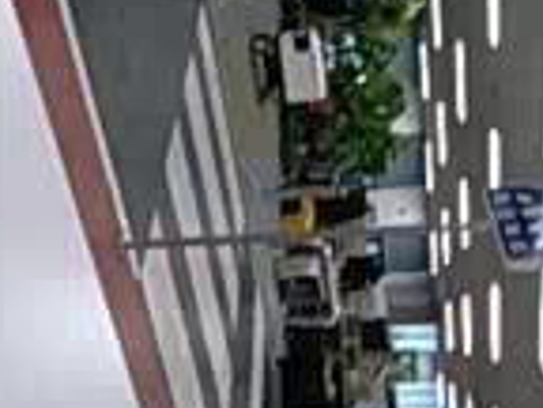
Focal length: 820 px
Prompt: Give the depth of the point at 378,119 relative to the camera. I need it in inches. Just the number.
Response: 447.6

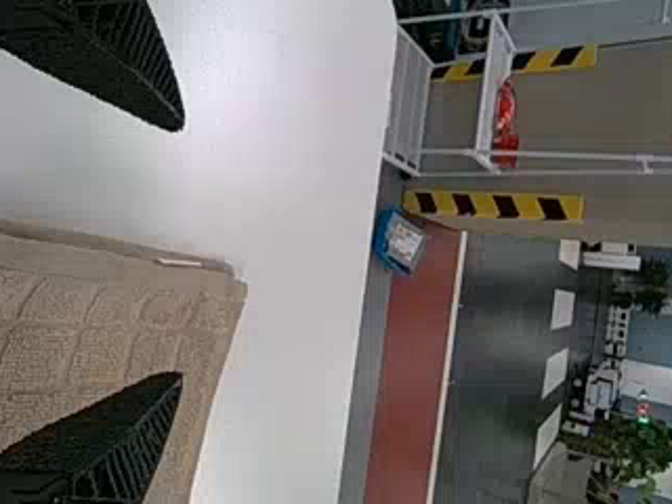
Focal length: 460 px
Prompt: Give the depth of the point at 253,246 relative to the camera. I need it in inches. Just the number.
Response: 13.0

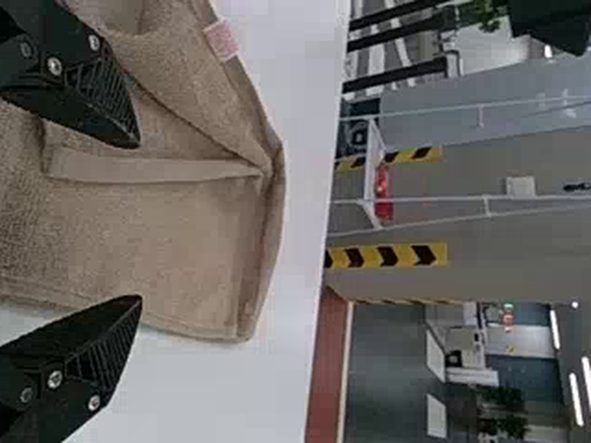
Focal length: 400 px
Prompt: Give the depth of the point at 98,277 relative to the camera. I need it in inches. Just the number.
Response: 9.0

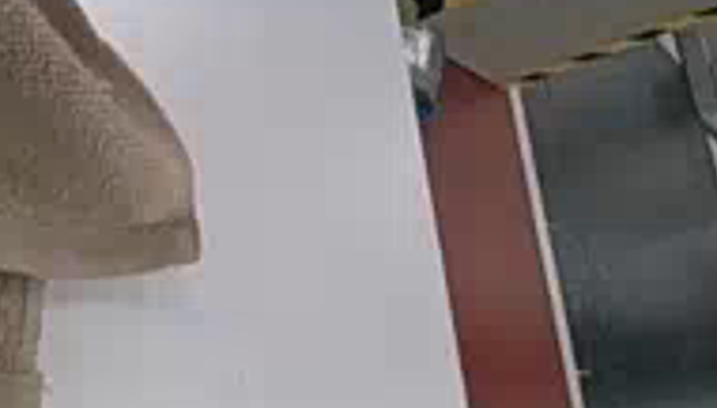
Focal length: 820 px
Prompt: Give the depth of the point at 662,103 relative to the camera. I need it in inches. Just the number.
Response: 210.4

